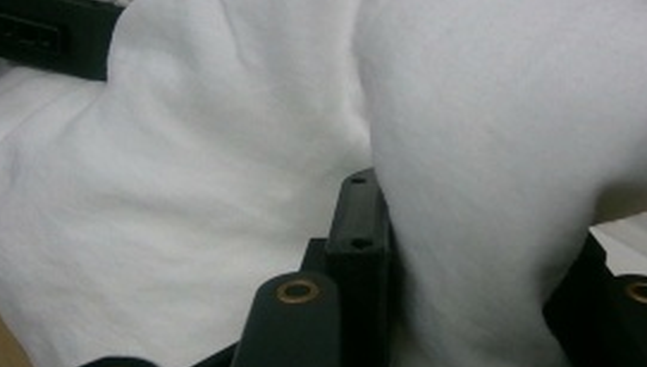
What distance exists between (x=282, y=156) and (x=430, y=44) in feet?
0.13

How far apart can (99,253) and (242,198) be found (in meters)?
0.06

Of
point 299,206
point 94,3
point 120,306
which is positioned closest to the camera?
point 299,206

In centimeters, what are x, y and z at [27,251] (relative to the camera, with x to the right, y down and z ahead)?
(-7.8, 1.8, 14.9)

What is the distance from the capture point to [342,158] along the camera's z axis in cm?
9.5

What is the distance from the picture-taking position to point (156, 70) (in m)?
0.14

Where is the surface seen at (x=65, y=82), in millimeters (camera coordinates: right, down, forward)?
(-78, -31, 170)

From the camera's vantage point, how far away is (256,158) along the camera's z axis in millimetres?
102

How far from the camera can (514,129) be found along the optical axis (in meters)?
0.06

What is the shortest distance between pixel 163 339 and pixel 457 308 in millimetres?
57

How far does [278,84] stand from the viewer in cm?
9.5

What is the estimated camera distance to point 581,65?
58mm

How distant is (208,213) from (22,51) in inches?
4.02

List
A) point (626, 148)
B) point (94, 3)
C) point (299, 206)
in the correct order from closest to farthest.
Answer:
point (626, 148)
point (299, 206)
point (94, 3)

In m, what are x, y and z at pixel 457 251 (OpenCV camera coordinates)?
(0.018, 0.009, 0.070)

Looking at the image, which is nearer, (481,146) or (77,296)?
(481,146)

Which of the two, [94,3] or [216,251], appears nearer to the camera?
[216,251]

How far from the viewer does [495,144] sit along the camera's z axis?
0.06m

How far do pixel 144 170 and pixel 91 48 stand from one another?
0.160 feet

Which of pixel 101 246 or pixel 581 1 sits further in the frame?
pixel 101 246

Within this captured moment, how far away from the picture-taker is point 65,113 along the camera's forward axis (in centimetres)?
16.1

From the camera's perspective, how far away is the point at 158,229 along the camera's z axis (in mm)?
135
